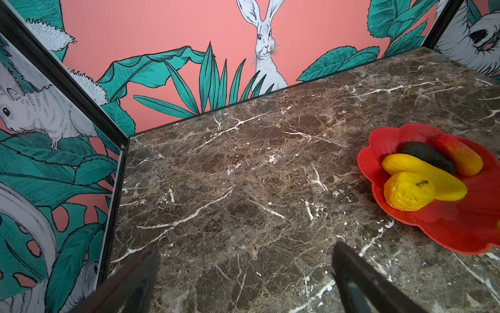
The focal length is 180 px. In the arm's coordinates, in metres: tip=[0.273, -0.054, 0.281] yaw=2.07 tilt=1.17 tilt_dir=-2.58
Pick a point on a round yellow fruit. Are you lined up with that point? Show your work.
Round yellow fruit: at (408, 189)
Going straight down, the gripper lands at: (266, 292)
Offset right in the picture ≈ 0.260 m
Offset up in the picture ≈ 0.125 m
Picture right, in the arm's axes = (cos(yaw), sin(yaw)) = (cos(2.07), sin(2.07)) = (-0.479, 0.878)
Picture up, in the arm's axes = (-sin(yaw), cos(yaw)) = (-0.878, -0.479)
Move = offset right × picture right + offset up × picture up = 0.260 × (-0.479, 0.878) + 0.125 × (-0.878, -0.479) = (-0.234, 0.168) m
Target = tip + move = (0.273, -0.054) + (-0.234, 0.168) = (0.039, 0.114) m
Distance to move = √((-0.234)² + 0.168²) = 0.288 m
Lined up (within 0.02 m)? 0.288 ≥ 0.02, so no
